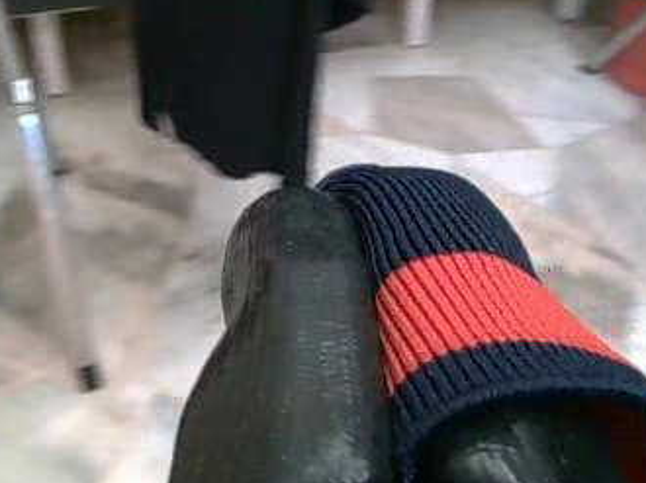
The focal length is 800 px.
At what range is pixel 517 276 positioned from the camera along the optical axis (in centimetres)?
7.1

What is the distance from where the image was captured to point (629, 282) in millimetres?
1151

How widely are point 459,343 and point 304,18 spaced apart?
81.6 centimetres

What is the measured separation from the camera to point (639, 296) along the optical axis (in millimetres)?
1134

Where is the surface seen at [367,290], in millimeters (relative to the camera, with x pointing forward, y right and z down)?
(71, 4, 4)

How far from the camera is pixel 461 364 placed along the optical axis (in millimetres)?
61

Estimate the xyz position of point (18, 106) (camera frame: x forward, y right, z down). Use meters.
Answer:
(0.881, -0.343, -0.153)

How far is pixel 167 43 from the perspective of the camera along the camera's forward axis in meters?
0.976

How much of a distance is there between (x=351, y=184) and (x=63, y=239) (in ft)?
2.926

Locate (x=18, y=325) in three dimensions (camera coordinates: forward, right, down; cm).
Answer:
(104.7, -39.9, 10.9)

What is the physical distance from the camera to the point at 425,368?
0.062 metres

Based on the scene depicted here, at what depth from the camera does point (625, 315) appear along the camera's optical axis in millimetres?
1110

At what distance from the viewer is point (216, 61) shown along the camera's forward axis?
0.926m

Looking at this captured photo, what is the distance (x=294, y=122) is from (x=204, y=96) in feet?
0.437

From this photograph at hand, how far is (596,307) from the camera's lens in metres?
1.116
